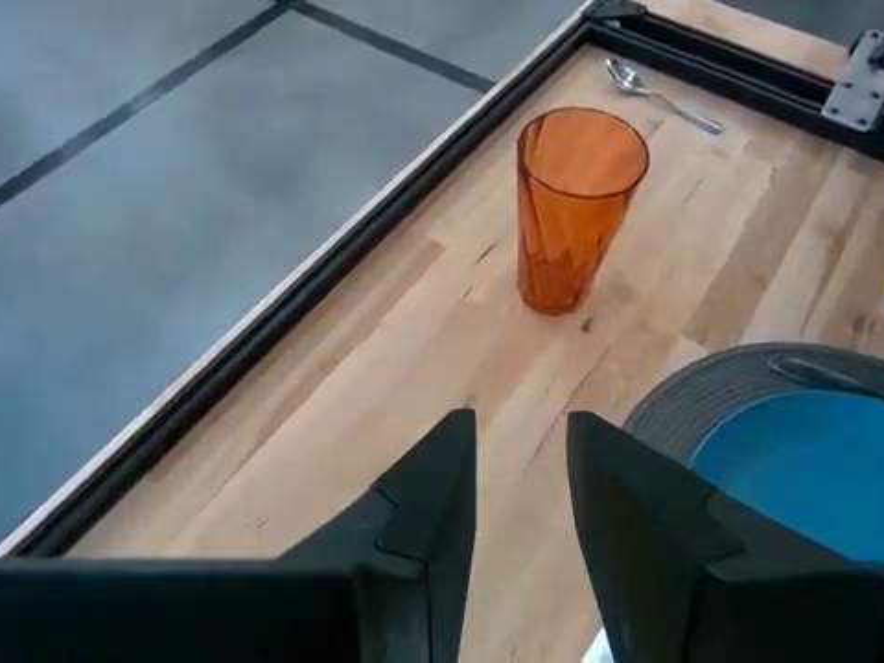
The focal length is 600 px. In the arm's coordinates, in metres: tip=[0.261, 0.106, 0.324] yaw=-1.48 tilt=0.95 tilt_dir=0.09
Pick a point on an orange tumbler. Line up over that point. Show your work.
Orange tumbler: at (581, 148)
Spot straight below the gripper: (478, 656)
Offset right in the picture ≈ 0.077 m
Offset up in the picture ≈ 0.329 m
Picture right, in the arm's axes = (cos(yaw), sin(yaw)) = (cos(-1.48), sin(-1.48)) = (0.091, -0.996)
Picture up, in the arm's axes = (-sin(yaw), cos(yaw)) = (0.996, 0.091)
Move = offset right * picture right + offset up * picture up = 0.077 * (0.091, -0.996) + 0.329 * (0.996, 0.091) = (0.335, -0.047) m
Target = tip + move = (0.261, 0.106) + (0.335, -0.047) = (0.596, 0.059) m
Distance to move = sqrt(0.335^2 + (-0.047)^2) = 0.338 m
Lined up before moving (within 0.02 m)? 0.338 >= 0.02, so no
